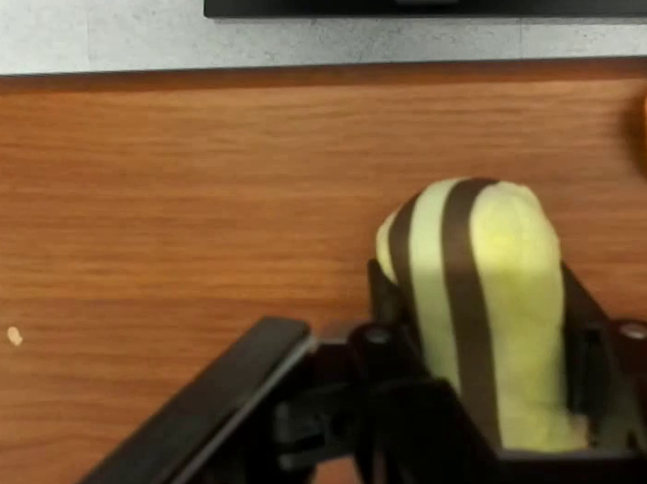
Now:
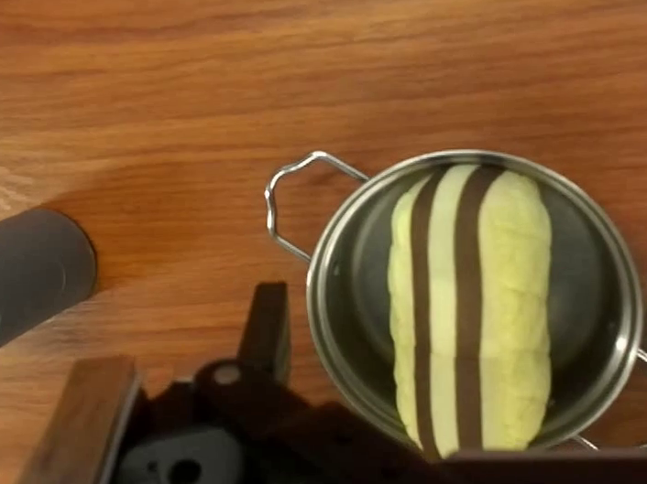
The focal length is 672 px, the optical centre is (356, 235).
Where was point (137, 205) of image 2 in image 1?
out of view
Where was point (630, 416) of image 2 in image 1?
out of view
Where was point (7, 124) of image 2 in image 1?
out of view
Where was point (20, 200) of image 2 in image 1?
out of view
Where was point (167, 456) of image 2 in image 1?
on the gripper
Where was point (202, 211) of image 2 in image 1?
out of view
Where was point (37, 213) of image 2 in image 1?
out of view
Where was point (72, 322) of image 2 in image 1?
out of view
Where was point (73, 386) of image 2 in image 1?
on the gripper
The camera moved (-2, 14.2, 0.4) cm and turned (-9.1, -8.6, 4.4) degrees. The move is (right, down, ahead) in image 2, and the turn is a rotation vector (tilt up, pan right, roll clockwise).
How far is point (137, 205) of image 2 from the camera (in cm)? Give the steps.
Same point in image 1: out of view, so can't triangulate
Depth: about 26.3 cm
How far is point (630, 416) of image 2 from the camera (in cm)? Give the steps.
Same point in image 1: out of view, so can't triangulate
Depth: about 23.6 cm
